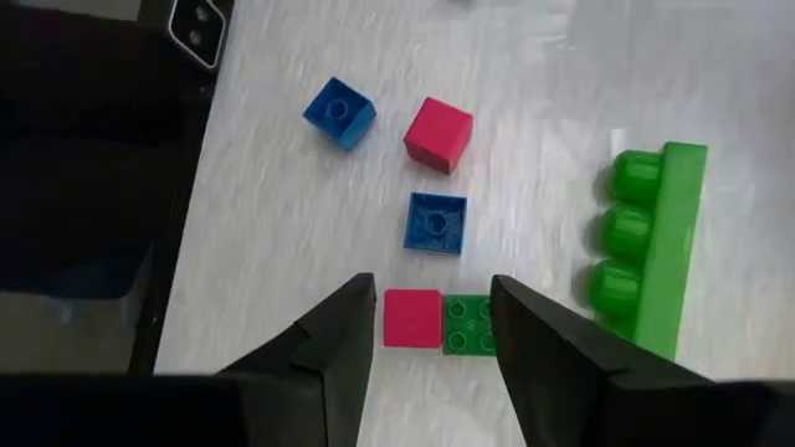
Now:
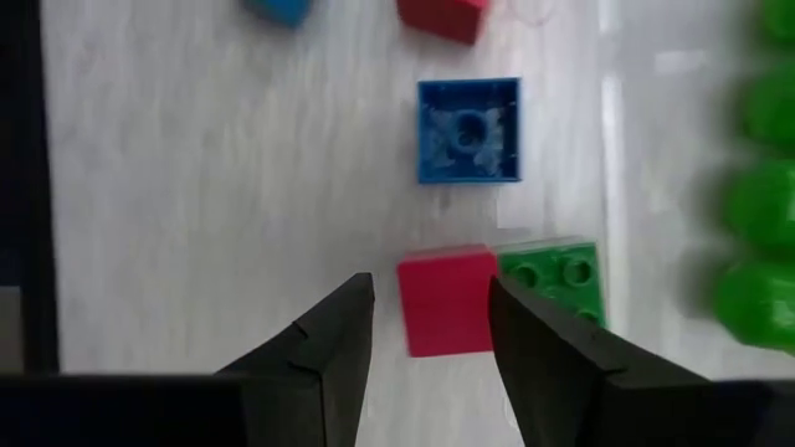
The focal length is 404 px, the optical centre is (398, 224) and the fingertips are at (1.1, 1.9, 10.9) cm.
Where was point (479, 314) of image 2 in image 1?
[430, 327]
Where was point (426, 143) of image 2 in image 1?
[412, 226]
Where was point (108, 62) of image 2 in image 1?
[237, 152]
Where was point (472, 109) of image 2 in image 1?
[440, 211]
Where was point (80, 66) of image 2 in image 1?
[221, 151]
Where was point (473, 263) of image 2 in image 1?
[429, 298]
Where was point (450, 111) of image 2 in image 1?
[428, 210]
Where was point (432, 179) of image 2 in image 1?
[412, 246]
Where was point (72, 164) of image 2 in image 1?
[201, 209]
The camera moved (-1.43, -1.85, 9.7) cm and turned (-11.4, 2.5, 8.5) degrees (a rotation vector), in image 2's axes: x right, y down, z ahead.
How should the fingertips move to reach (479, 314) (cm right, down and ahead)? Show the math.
Same point in image 1: (430, 327)
Lens distortion: small
Corrected for the turn = (430, 327) rotated by (11.4, -2.5, -8.5) degrees = (420, 240)
Disparity in y = 240 - 314 = -74 px
Pixels from centre = 240 - 224 = 16 px
Depth = (focal length * move down - pixels from centre * move ahead) / disparity = (404 * (-1.85) - 16 * 9.7) / (-74) = (-747.4 - 155.2) / (-74) = -902.6 / (-74) = 12.2 cm
Right of the camera = (x - centre x) * depth / focal length = (479 - 398) * 12.2 / 404 = 2.4 cm
Down from the camera = (y - centre y) * depth / focal length = (314 - 224) * 12.2 / 404 = 2.7 cm
Offset = (right, down, depth) - fingertips = (2.4, 2.7, 12.2) - (1.1, 1.9, 10.9) = (1.3, 0.8, 1.3) cm
Is that point where the fingertips would close? maybe
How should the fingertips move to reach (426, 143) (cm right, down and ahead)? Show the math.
Same point in image 1: (412, 226)
Lens distortion: small
Corrected for the turn = (412, 226) rotated by (11.4, -2.5, -8.5) degrees = (389, 144)
Disparity in x = 389 - 426 = -37 px
Pixels from centre = 389 - 398 = -9 px
Depth = (focal length * move right - pixels from centre * move ahead) / disparity = (404 * (-1.43) - (-9) * 9.7) / (-37) = (-577.72 - (-87.3)) / (-37) = -490.42 / (-37) = 13.3 cm
Right of the camera = (x - centre x) * depth / focal length = (426 - 398) * 13.3 / 404 = 0.9 cm
Down from the camera = (y - centre y) * depth / focal length = (143 - 224) * 13.3 / 404 = -2.7 cm
Offset = (right, down, depth) - fingertips = (0.9, -2.7, 13.3) - (1.1, 1.9, 10.9) = (-0.2, -4.6, 2.4) cm
Is that point where the fingertips would close? no
